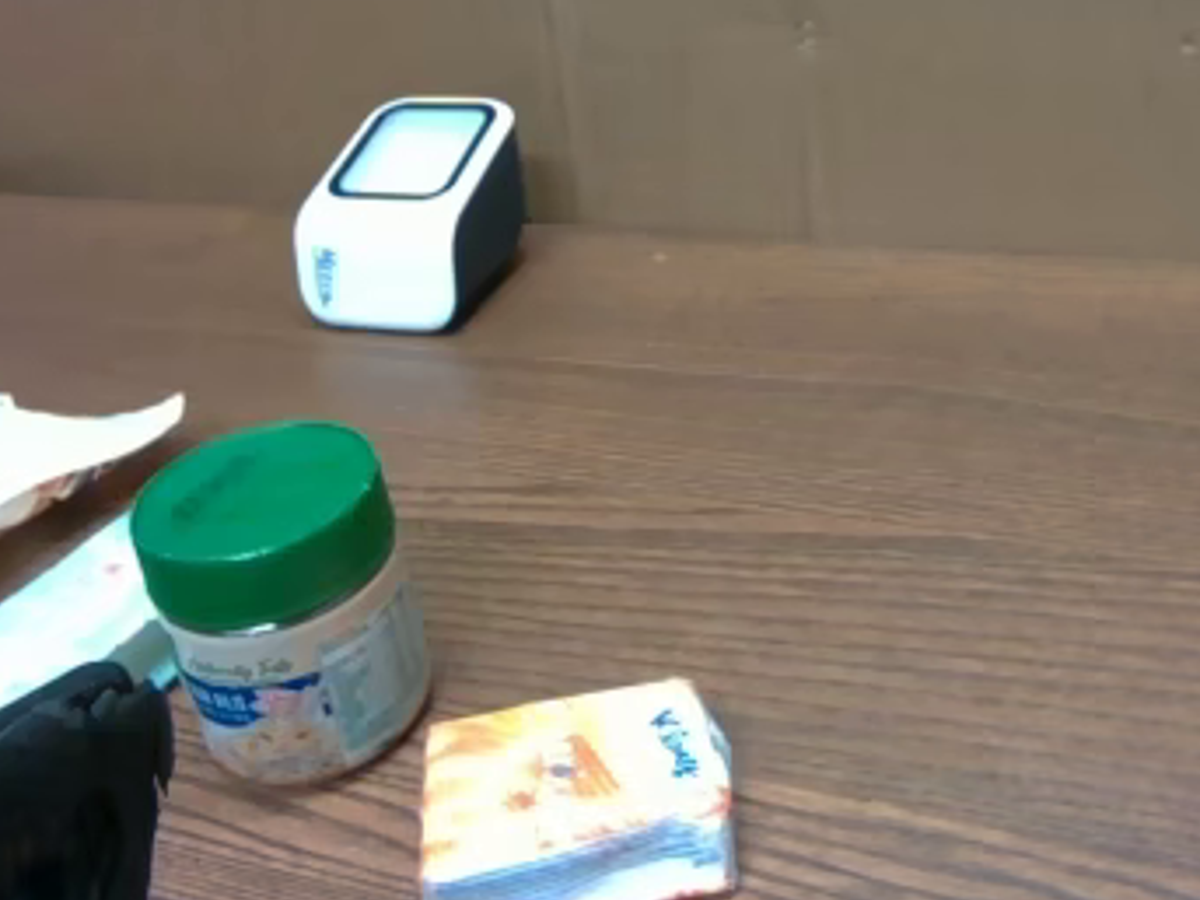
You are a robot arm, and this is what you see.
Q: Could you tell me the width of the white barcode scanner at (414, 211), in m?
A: 0.114
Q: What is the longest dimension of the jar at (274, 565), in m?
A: 0.100
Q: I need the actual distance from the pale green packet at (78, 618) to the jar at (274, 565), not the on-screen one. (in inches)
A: 4.7
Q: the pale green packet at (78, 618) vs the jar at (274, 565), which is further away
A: pale green packet
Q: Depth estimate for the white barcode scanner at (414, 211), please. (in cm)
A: 55.8
